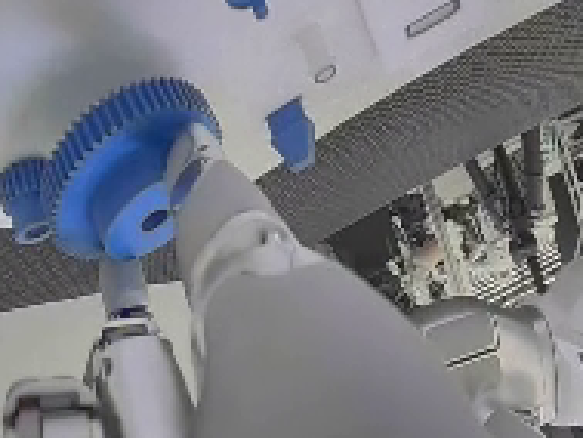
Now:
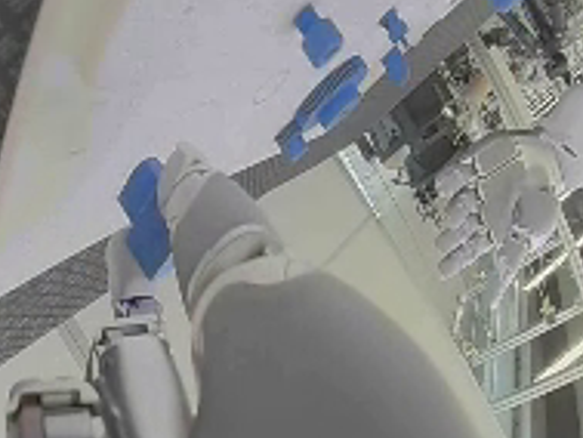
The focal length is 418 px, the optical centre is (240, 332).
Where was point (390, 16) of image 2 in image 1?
out of view
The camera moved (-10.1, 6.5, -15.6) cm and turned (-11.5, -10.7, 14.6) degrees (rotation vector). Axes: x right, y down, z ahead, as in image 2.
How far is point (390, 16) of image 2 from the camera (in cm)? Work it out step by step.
Match in image 1: out of view, so can't triangulate
Depth ≈ 22.0 cm
